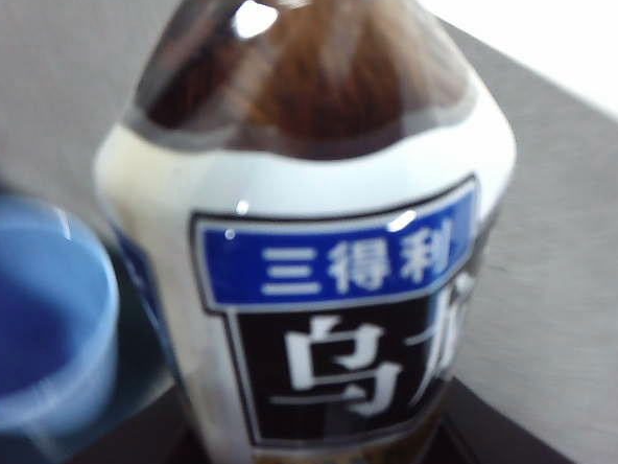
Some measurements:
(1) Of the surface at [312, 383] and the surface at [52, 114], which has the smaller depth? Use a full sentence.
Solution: Of the surface at [312, 383] and the surface at [52, 114], the one in front from the camera's view is the surface at [312, 383].
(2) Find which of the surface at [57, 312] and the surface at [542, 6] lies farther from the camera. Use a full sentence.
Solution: For the surface at [57, 312] versus the surface at [542, 6], the deeper object is the surface at [542, 6].
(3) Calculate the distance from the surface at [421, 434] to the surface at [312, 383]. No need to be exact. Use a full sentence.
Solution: The Euclidean distance from the surface at [421, 434] to the surface at [312, 383] measures 0.02 m.
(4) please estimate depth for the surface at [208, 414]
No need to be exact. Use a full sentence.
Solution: The estimated depth of the surface at [208, 414] from the camera is 0.06 m.
